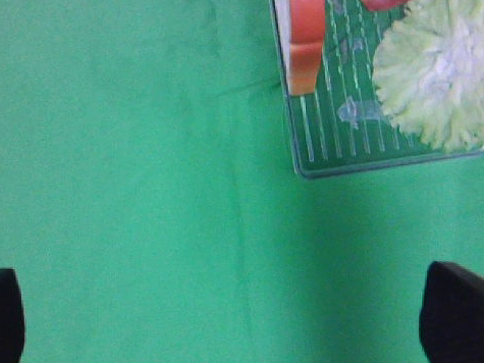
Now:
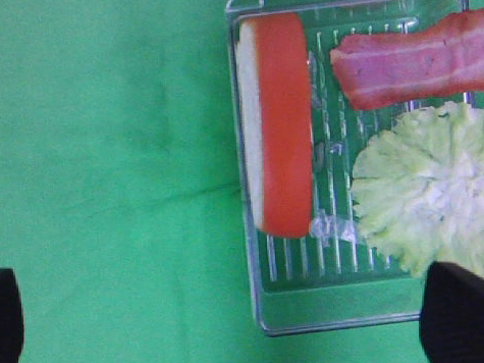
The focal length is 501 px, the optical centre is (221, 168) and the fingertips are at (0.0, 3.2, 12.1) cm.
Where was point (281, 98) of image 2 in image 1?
out of view
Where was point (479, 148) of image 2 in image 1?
[470, 9]
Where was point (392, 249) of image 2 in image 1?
[413, 126]
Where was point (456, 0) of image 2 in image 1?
out of view
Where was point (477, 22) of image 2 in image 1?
out of view
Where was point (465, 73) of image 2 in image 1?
out of view
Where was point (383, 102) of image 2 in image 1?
[393, 2]
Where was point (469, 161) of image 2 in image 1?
[464, 23]
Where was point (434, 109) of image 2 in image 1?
out of view
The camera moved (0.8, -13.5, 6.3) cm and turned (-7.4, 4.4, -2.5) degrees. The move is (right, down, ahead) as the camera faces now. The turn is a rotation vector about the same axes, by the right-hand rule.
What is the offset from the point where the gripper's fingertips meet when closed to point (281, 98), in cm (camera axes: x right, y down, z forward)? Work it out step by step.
Match in image 1: out of view, so can't triangulate
Depth by eye: about 20.5 cm
Right of the camera = (x - centre x) * depth / focal length = (281 - 221) * 20.5 / 501 = 2.5 cm
Down from the camera = (y - centre y) * depth / focal length = (98 - 168) * 20.5 / 501 = -2.9 cm
From the fingertips = (right, down, depth) - fingertips = (2.5, -2.9, 20.5) - (0.0, 3.2, 12.1) = (2.5, -6.1, 8.4) cm
Would the fingertips close on that exact spot? no
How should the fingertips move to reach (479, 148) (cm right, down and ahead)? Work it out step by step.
Match in image 1: (470, 9)
Lens distortion: small
Without the rotation = (470, 9) rotated by (7.4, -4.4, 2.5) degrees = (443, -48)
Parallax in y = -48 - 148 = -196 px
Pixels from centre = -48 - 168 = -216 px
Depth = (focal length * move down - pixels from centre * move ahead) / parallax = (501 * (-13.5) - (-216) * 6.3) / (-196) = (-6763.5 - (-1360.8)) / (-196) = -5402.7 / (-196) = 27.6 cm
Right of the camera = (x - centre x) * depth / focal length = (479 - 221) * 27.6 / 501 = 14.2 cm
Down from the camera = (y - centre y) * depth / focal length = (148 - 168) * 27.6 / 501 = -1.1 cm
From the fingertips = (right, down, depth) - fingertips = (14.2, -1.1, 27.6) - (0.0, 3.2, 12.1) = (14.2, -4.3, 15.5) cm
Would the fingertips close on that exact spot? no
